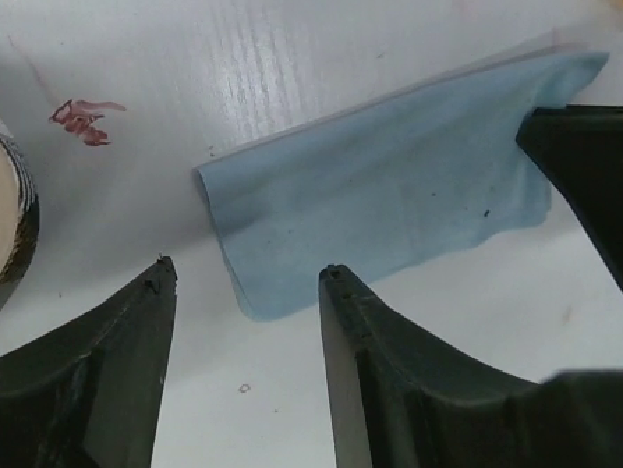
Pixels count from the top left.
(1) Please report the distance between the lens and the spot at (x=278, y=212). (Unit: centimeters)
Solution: 17.5cm
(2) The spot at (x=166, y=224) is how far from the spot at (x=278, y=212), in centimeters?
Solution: 3.6cm
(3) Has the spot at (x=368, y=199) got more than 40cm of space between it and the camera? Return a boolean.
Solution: false
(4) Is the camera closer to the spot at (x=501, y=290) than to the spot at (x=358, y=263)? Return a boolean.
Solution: false
